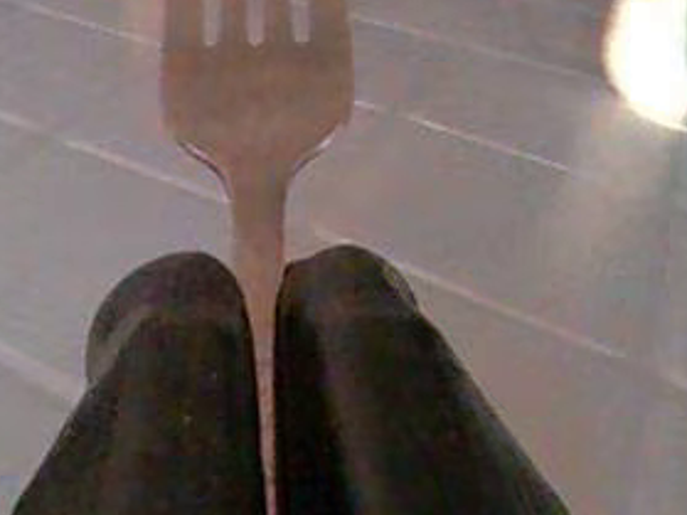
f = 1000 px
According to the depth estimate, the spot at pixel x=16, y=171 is thirty-two centimetres from the camera.
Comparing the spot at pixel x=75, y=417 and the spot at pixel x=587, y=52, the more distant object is the spot at pixel x=587, y=52.
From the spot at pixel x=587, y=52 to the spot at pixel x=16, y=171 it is twenty-nine centimetres.
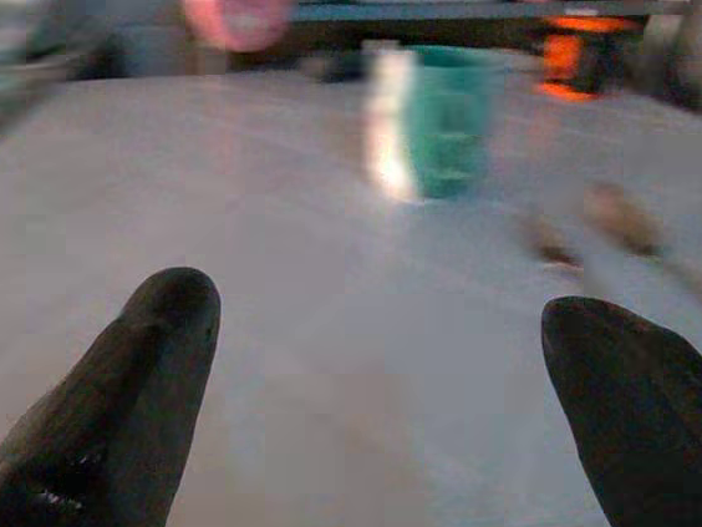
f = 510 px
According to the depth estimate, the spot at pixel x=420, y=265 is twenty-eight centimetres from the camera.
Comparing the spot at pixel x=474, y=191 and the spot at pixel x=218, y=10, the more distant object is the spot at pixel x=218, y=10.
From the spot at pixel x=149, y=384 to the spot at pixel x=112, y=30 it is one hundred six centimetres.
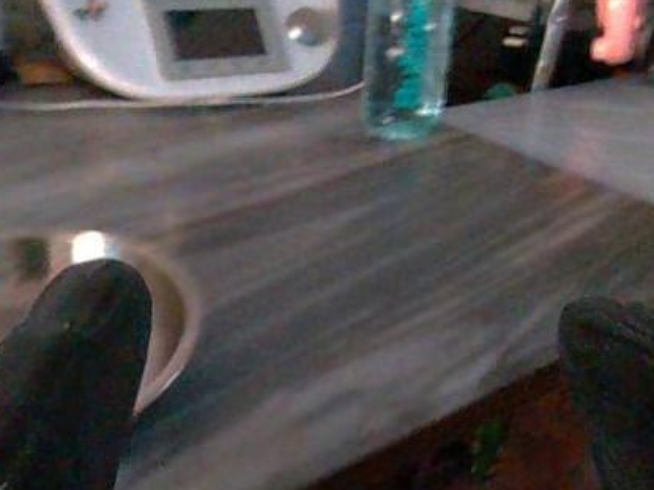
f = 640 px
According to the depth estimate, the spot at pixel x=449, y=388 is twenty-seven centimetres from the camera.
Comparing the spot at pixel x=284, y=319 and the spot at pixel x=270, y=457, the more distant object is the spot at pixel x=284, y=319.
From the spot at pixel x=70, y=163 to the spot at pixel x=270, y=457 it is thirty-three centimetres.
